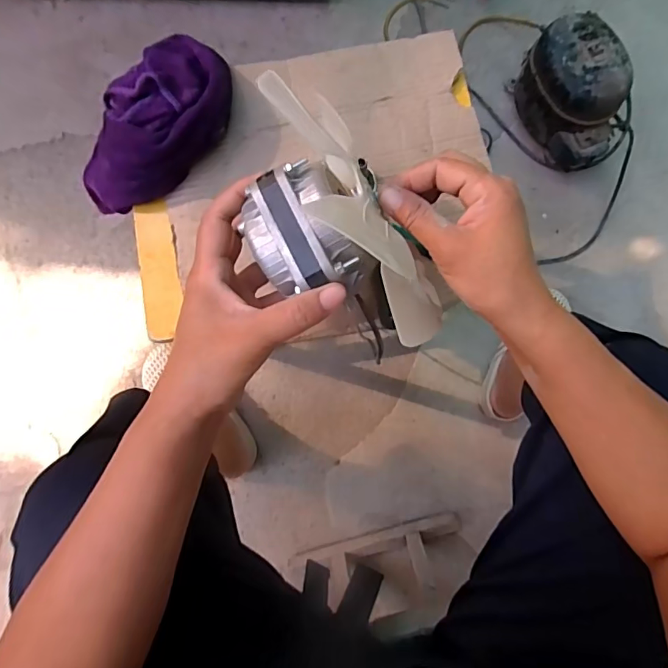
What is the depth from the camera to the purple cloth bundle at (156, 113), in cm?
42.2
